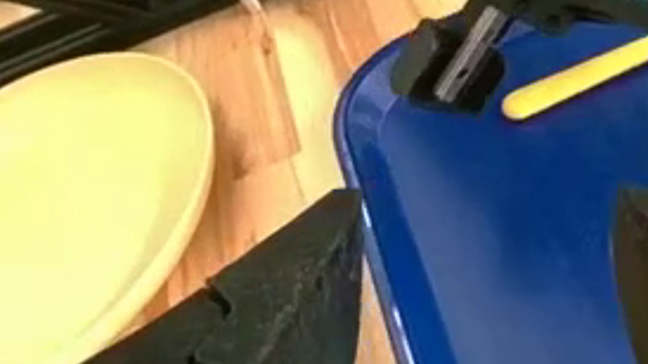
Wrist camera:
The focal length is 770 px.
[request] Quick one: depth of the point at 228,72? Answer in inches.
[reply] Approximately 20.7 in
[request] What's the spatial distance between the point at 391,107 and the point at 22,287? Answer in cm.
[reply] Approximately 23.1 cm
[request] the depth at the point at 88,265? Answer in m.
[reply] Approximately 0.456 m
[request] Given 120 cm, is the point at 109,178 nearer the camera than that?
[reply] Yes
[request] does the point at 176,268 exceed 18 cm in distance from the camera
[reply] Yes
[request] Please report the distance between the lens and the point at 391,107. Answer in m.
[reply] Approximately 0.444 m
